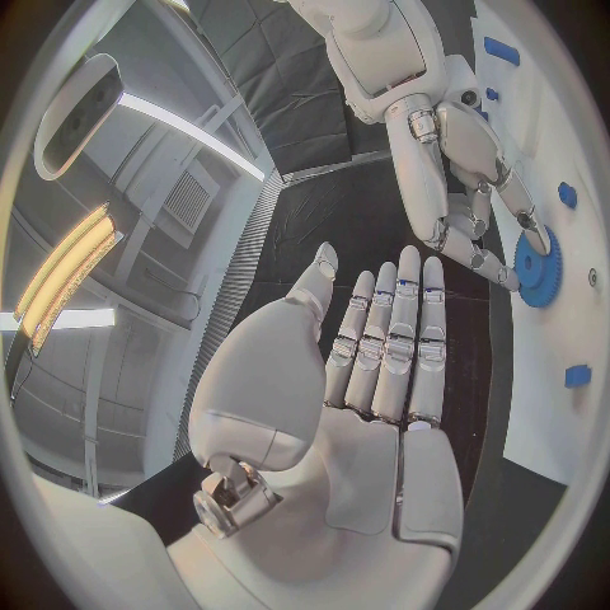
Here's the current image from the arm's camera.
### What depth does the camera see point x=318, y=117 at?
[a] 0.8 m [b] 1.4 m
a

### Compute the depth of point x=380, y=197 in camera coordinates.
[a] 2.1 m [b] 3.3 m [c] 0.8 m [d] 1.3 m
c

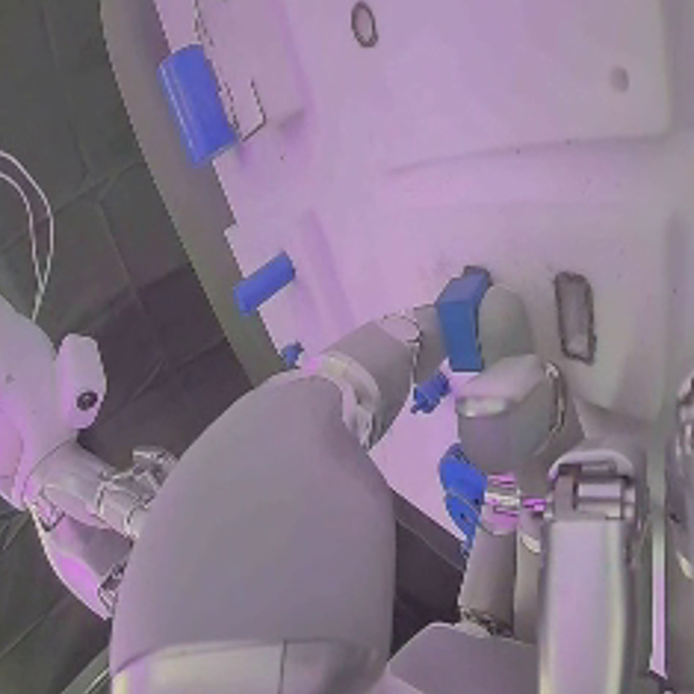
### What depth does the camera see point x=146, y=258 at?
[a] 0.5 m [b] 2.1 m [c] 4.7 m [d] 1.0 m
d

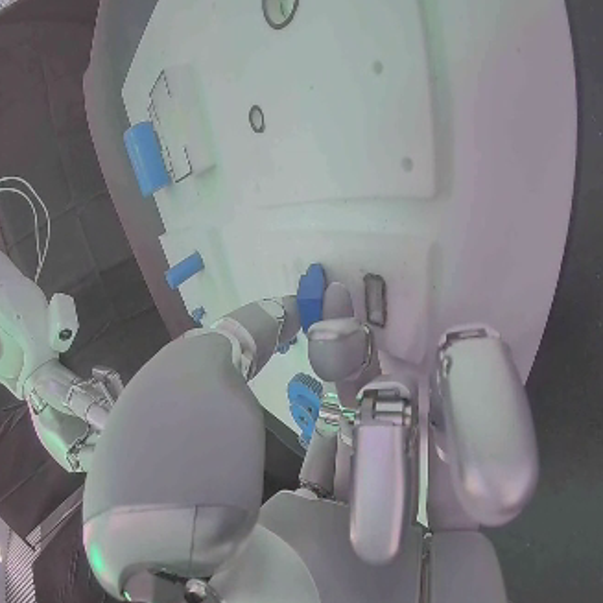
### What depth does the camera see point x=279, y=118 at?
0.1 m

